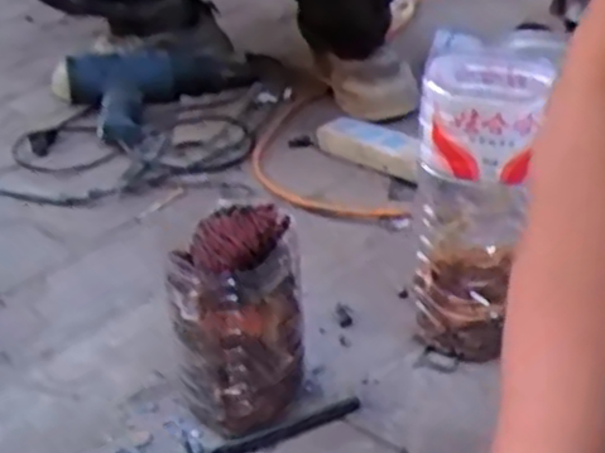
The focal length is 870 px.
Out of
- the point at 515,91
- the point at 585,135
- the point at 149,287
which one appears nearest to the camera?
the point at 585,135

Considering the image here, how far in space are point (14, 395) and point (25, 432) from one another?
0.06m

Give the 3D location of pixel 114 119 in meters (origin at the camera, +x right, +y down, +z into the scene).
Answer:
(-0.255, -0.145, 1.169)

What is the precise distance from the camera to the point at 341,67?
1290mm

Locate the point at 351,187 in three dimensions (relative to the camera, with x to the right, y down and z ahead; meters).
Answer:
(0.054, -0.043, 0.953)

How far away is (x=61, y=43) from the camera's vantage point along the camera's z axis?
1.87m

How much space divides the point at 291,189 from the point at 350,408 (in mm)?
344

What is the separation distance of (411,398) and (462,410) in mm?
42

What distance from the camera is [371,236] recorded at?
2.782 ft

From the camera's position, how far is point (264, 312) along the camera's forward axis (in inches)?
24.27

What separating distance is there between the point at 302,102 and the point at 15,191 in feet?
1.31

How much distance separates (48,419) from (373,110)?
607 mm

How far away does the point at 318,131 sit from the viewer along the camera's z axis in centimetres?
108.9

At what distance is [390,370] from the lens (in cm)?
69.1

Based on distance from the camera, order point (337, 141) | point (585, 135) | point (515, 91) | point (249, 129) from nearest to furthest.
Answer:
point (585, 135) < point (515, 91) < point (337, 141) < point (249, 129)

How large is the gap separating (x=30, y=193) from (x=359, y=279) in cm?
49.6

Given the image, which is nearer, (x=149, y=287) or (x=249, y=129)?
(x=149, y=287)

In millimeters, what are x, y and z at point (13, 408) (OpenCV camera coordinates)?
(-246, 155, 728)

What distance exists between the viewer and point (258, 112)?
3.925 feet

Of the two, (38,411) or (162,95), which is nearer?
(38,411)

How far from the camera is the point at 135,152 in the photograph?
1.12 meters

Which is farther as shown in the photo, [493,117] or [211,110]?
[211,110]

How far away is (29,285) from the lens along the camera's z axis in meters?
0.93
